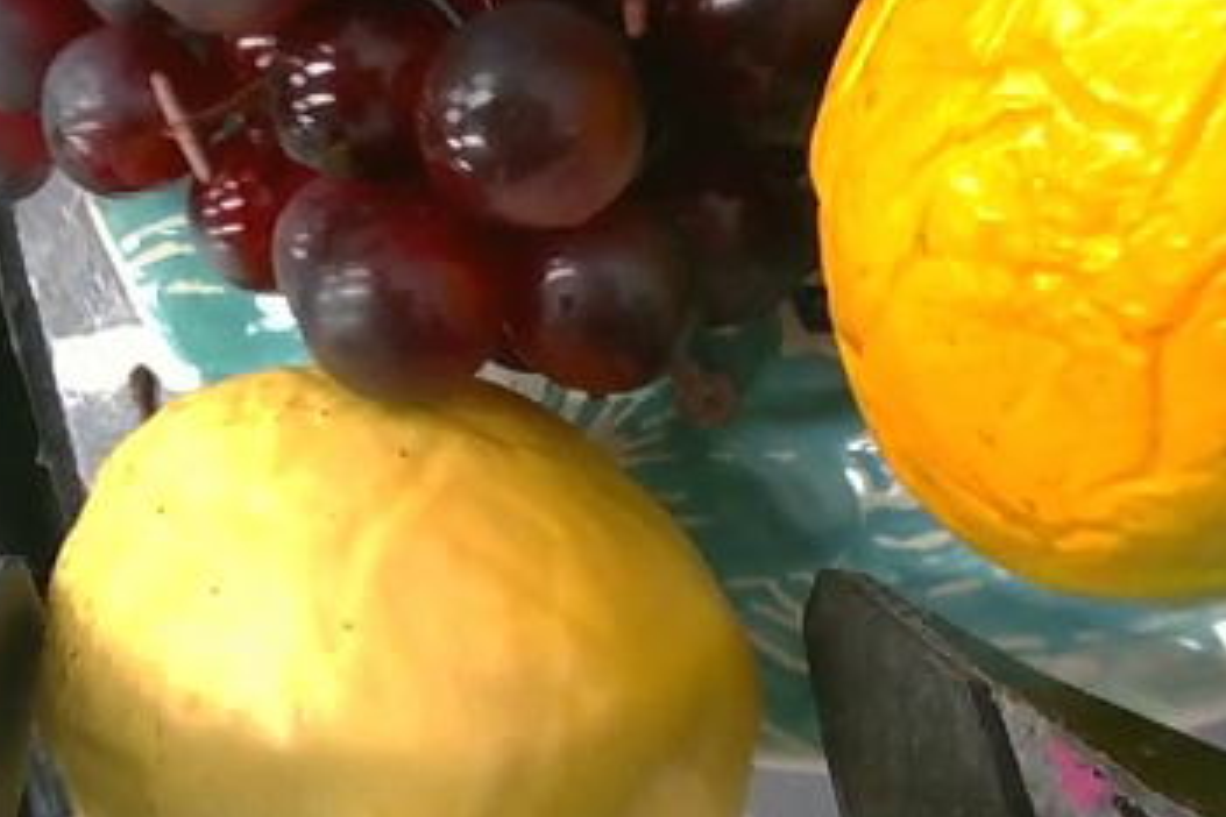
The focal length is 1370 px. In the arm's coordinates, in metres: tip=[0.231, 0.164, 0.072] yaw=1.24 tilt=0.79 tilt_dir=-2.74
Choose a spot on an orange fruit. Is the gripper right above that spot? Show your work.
Orange fruit: pixel (1217, 116)
Where the gripper would land: (423, 622)
Gap right in the picture ≈ 0.070 m
Gap up in the picture ≈ 0.059 m
Picture right, in the arm's axes = (cos(yaw), sin(yaw)) = (cos(1.24), sin(1.24)) = (0.325, 0.946)
Picture up, in the arm's axes = (-sin(yaw), cos(yaw)) = (-0.946, 0.325)
Move = gap right × picture right + gap up × picture up = 0.070 × (0.325, 0.946) + 0.059 × (-0.946, 0.325) = (-0.033, 0.085) m
Goal = tip + move = (0.231, 0.164) + (-0.033, 0.085) = (0.198, 0.249) m
Length of the move = √((-0.033)² + 0.085²) = 0.091 m
Lined up (within 0.02 m)? 0.091 ≥ 0.02, so no
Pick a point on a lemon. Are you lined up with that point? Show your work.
Lemon: pixel (413, 745)
Where the gripper would land: (423, 622)
Gap right in the picture ≈ 0.016 m
Gap up in the picture ≈ 0.002 m
Picture right, in the arm's axes = (cos(yaw), sin(yaw)) = (cos(1.24), sin(1.24)) = (0.325, 0.946)
Picture up, in the arm's axes = (-sin(yaw), cos(yaw)) = (-0.946, 0.325)
Move = gap right × picture right + gap up × picture up = 0.016 × (0.325, 0.946) + 0.002 × (-0.946, 0.325) = (0.003, 0.016) m
Goal = tip + move = (0.231, 0.164) + (0.003, 0.016) = (0.234, 0.180) m
Length of the move = √(0.003² + 0.016²) = 0.016 m
Lined up (within 0.02 m)? 0.016 < 0.02, so yes
